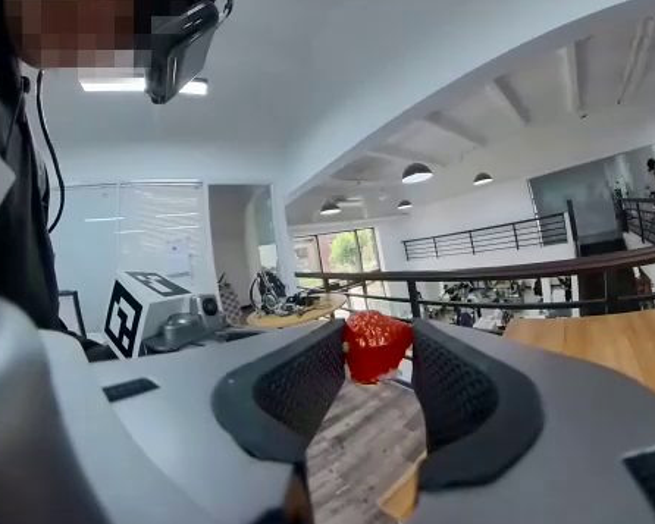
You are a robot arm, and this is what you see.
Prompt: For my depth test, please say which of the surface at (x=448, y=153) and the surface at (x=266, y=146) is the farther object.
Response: surface at (x=448, y=153)

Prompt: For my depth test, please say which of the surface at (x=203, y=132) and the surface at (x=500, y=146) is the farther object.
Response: surface at (x=500, y=146)

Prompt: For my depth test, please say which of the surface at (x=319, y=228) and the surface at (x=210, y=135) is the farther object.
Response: surface at (x=319, y=228)

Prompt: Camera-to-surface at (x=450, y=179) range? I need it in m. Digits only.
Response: 5.24

